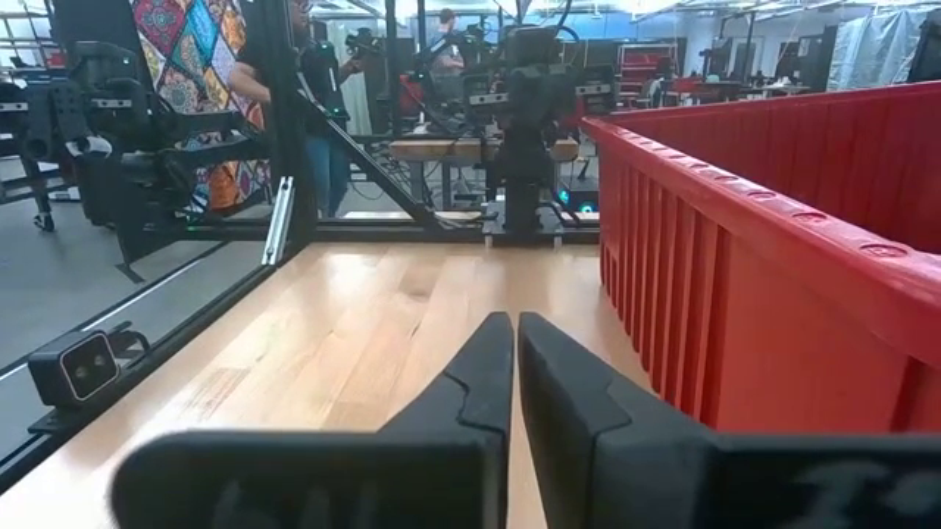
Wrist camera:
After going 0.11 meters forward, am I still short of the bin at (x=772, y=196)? Nope
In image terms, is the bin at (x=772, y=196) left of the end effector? Nope
